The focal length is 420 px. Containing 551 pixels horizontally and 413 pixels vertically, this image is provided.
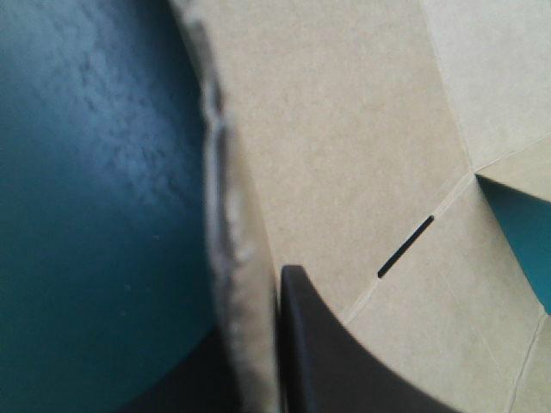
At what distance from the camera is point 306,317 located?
88 mm

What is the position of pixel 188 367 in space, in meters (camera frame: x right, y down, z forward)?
(-0.014, 0.030, 0.071)

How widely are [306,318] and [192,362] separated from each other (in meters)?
0.025

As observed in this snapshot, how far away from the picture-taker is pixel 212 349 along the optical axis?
7.7cm

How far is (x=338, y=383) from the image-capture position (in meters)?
0.065

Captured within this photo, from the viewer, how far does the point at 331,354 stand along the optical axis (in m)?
0.074

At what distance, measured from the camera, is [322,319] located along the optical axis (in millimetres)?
87

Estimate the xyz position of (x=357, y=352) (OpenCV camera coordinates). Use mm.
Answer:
(15, 29, 75)

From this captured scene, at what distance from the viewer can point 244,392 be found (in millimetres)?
63

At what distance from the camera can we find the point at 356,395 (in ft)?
0.201

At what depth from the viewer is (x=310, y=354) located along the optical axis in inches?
2.92

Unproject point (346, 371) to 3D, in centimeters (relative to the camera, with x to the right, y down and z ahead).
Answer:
(1.2, 3.0, 6.9)

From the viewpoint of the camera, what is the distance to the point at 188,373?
2.71 inches
